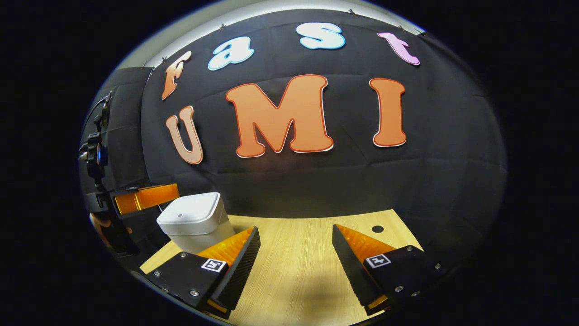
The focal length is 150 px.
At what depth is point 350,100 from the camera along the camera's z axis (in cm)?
42.0

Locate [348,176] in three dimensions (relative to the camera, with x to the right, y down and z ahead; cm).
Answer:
(22.4, 4.4, 52.0)

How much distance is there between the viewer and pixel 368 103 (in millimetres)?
411

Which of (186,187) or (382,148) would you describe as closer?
(382,148)

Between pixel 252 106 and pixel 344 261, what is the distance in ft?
1.728

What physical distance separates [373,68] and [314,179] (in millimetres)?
557

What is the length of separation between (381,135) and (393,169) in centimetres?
16.5

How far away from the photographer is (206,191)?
0.653m

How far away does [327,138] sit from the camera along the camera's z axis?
0.475 meters

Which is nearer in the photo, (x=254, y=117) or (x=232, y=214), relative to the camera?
(x=254, y=117)

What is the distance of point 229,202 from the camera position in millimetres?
658

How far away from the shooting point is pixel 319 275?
331 mm

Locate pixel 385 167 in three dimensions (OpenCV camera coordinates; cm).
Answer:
(37.4, 0.3, 48.3)

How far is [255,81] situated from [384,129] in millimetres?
505

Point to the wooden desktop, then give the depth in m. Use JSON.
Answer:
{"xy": [294, 266], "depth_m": 0.382}

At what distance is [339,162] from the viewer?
0.503 meters

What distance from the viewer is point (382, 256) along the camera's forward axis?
6.5 centimetres

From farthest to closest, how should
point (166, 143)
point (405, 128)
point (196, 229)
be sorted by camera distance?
point (166, 143), point (405, 128), point (196, 229)

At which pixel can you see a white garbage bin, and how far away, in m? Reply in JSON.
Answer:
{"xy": [195, 222], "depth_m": 0.297}
